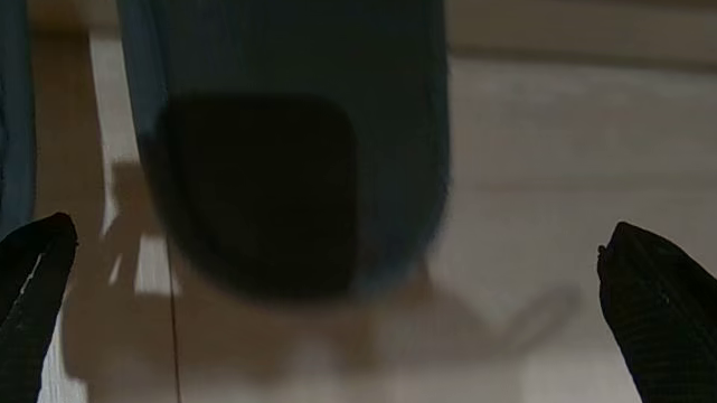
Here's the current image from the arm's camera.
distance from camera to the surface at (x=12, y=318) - 9.1 cm
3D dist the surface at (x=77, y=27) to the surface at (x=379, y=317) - 15.3 cm
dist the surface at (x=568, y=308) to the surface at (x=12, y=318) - 27.1 cm
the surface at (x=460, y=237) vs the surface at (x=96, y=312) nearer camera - the surface at (x=96, y=312)
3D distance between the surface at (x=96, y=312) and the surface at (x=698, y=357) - 19.9 cm
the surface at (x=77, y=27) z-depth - 24.3 cm
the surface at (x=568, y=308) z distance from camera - 32.3 cm
